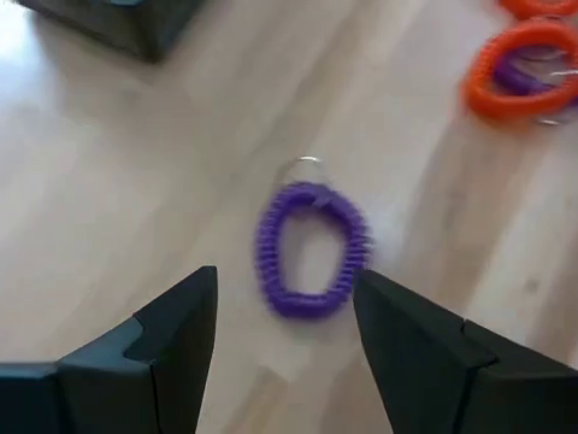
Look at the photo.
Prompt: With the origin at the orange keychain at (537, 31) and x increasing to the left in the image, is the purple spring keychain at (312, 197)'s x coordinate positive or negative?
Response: Positive

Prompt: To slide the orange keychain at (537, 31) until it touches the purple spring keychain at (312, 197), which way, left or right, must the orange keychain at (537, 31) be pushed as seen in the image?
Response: Left

